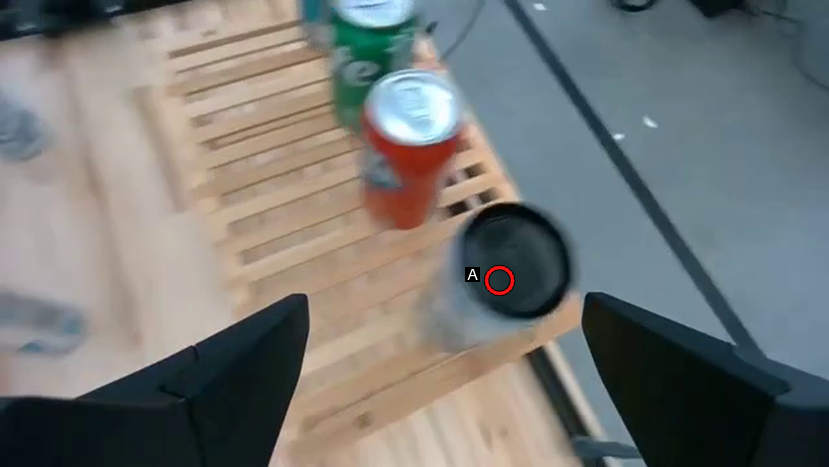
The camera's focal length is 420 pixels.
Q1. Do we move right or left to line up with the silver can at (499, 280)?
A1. My answer: right.

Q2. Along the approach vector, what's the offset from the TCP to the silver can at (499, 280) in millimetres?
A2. Around 70mm forward.

